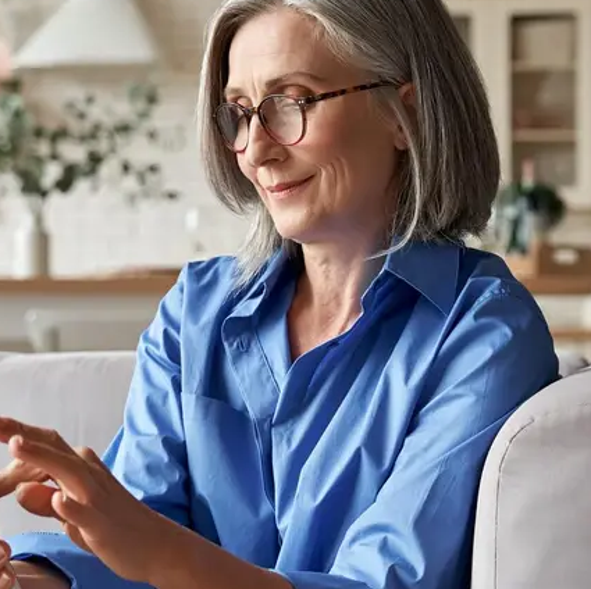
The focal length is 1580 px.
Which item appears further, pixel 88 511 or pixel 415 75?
pixel 415 75

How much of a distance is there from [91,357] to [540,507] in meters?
0.93

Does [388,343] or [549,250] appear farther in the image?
[549,250]

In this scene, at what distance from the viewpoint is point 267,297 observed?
1.73 metres

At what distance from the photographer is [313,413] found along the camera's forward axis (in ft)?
5.32

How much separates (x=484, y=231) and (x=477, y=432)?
1.05ft

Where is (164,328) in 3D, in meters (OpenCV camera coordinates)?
(-0.15, 0.04, 1.77)

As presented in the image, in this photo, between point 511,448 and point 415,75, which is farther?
point 415,75

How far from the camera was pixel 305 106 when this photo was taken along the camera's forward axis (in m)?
1.65

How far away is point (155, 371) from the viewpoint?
1.76 meters

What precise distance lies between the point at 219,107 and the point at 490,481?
57cm

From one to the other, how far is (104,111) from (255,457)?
6295 millimetres

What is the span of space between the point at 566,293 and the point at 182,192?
3010mm

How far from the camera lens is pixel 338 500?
157 cm

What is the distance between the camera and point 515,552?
54.4 inches

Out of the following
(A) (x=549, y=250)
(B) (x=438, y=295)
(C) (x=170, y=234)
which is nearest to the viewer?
(B) (x=438, y=295)

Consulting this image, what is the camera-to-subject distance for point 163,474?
65.8 inches

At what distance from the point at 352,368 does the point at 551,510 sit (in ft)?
1.10

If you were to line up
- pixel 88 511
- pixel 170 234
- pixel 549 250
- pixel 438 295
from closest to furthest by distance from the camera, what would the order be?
1. pixel 88 511
2. pixel 438 295
3. pixel 549 250
4. pixel 170 234

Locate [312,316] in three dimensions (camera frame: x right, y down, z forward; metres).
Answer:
(0.02, 0.02, 1.74)

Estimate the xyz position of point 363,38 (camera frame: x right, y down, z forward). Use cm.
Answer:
(7, -27, 163)

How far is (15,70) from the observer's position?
781 centimetres

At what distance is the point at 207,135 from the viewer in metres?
1.79
